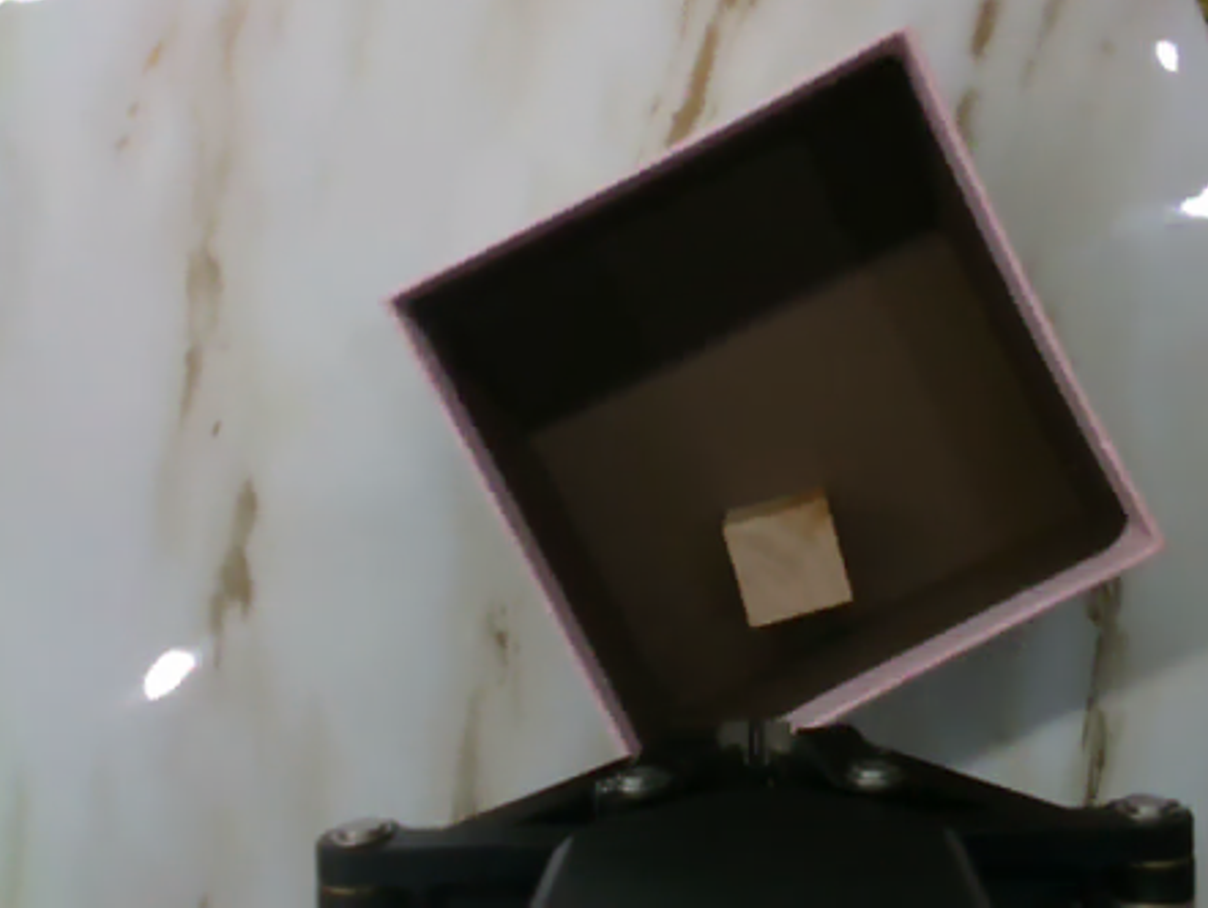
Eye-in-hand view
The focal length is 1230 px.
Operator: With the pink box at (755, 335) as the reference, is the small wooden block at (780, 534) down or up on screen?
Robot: down
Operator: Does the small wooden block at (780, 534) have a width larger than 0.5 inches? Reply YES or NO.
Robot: YES
